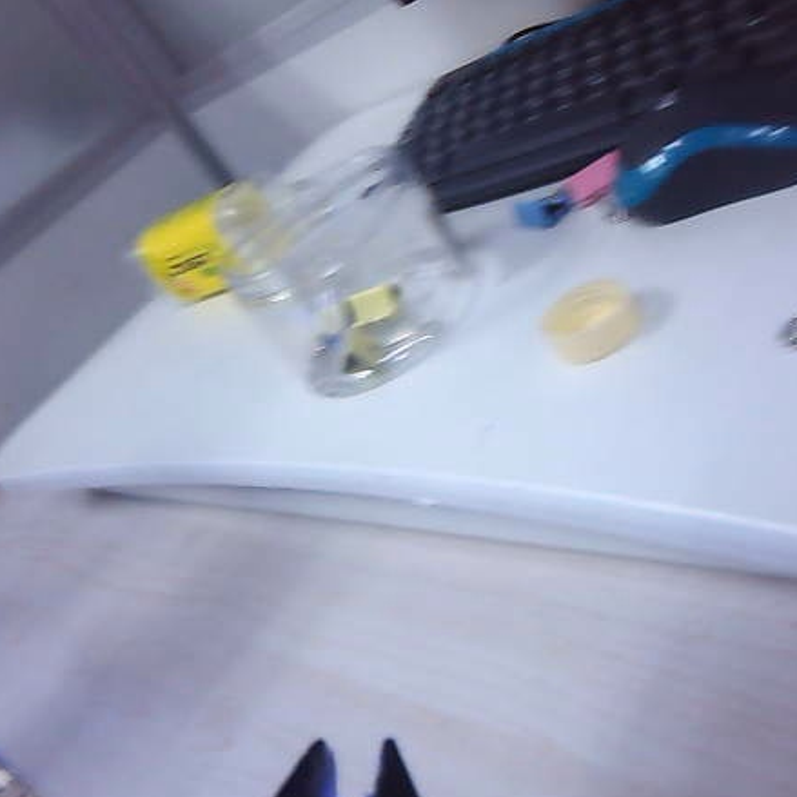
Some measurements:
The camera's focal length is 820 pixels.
Input: how far is the hand from the black keyboard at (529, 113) at the finger tips
Output: My estimate: 40.7 cm.
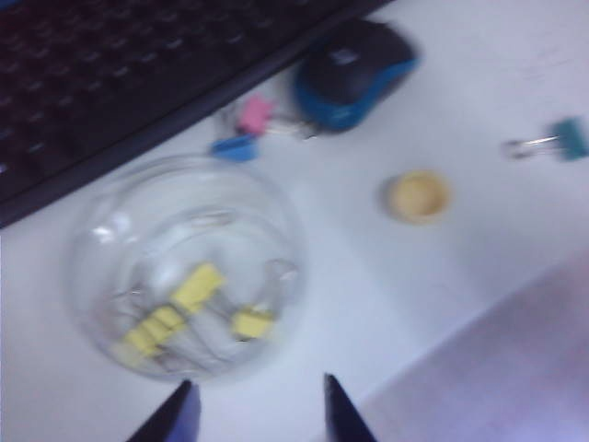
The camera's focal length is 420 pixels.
Input: how far is the hand from the black keyboard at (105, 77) at the finger tips
Output: My estimate: 24.1 cm.
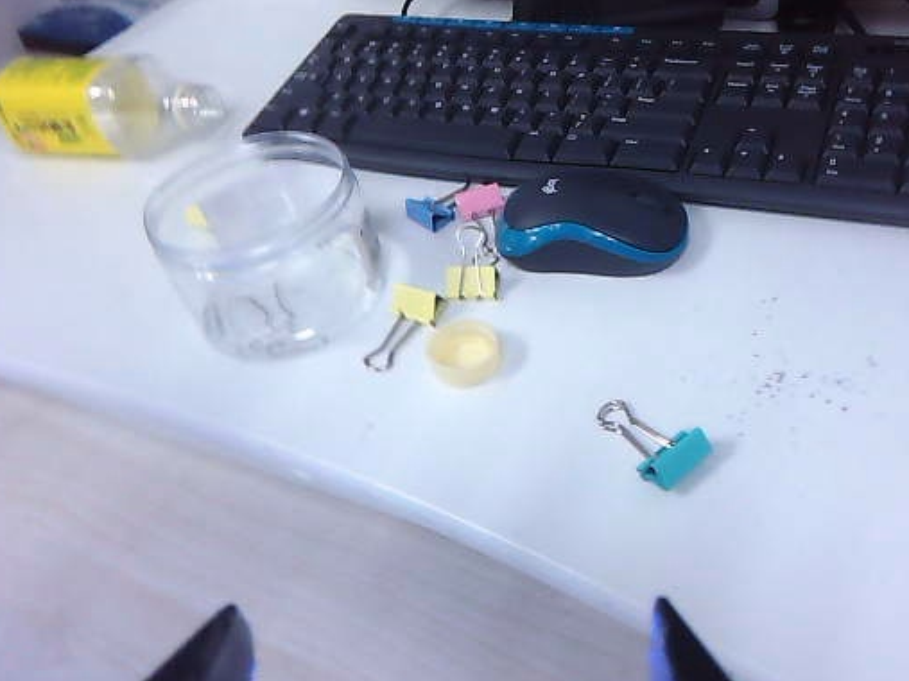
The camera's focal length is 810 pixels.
Input: how far is the hand from the black keyboard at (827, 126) at the finger tips
Output: My estimate: 39.6 cm.
